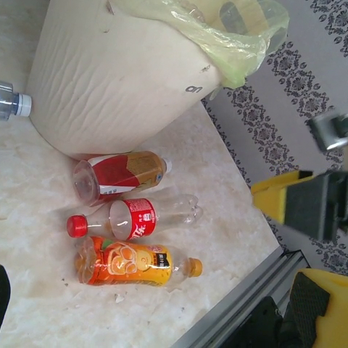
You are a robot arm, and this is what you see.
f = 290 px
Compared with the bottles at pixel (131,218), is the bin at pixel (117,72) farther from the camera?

no

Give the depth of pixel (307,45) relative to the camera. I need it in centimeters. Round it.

approx. 68 cm

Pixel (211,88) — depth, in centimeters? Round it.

approx. 36 cm

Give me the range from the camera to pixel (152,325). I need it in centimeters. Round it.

approx. 43 cm

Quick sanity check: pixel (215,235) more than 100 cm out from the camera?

no

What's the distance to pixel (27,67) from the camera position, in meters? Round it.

approx. 0.48 m

